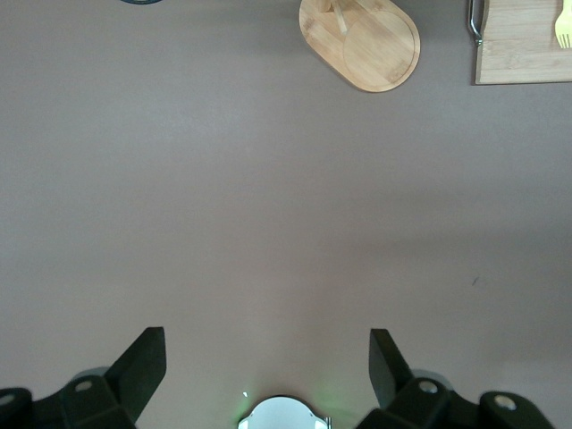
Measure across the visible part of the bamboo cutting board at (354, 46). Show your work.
Real size ≈ 18.1 cm
Edges: (310, 46), (419, 46)
Apparent size = 419 − 310 = 109 px
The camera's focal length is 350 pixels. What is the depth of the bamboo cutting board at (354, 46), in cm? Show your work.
Distance = focal length × real size ÷ apparent size = 350 × 18.1 ÷ 109 = 58.1 cm
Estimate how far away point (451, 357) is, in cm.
69.4
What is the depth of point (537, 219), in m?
0.633
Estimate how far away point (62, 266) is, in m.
0.688
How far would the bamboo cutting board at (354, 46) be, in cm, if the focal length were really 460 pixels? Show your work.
Distance = focal length × real size ÷ apparent size = 460 × 18.1 ÷ 109 = 76.4 cm
